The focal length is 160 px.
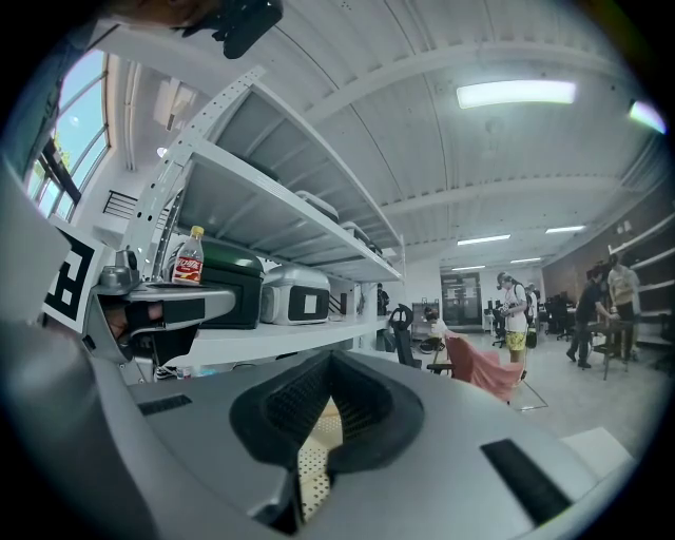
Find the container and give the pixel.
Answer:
(311,463)

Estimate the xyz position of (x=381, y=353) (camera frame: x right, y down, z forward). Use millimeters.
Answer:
(505, 886, 1579)

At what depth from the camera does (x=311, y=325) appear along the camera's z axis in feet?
2.169

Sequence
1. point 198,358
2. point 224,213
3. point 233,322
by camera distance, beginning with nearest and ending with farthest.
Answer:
1. point 198,358
2. point 233,322
3. point 224,213

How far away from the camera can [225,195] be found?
0.421 m

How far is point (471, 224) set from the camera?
9.058ft

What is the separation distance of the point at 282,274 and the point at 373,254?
572 mm

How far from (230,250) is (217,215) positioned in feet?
0.863

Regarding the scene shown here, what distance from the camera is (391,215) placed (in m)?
2.628

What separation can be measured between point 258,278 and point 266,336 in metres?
0.196

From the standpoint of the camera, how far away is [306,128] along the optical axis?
21.04 inches

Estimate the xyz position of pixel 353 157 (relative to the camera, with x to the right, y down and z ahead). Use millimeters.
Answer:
(240, -1435, 1731)

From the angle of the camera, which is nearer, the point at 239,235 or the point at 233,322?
the point at 233,322

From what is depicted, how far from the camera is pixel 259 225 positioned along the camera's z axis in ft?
2.067

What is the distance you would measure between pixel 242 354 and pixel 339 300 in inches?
188.74

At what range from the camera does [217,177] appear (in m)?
0.337

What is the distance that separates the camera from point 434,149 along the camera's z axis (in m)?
1.421

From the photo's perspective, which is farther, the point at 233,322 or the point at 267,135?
the point at 267,135
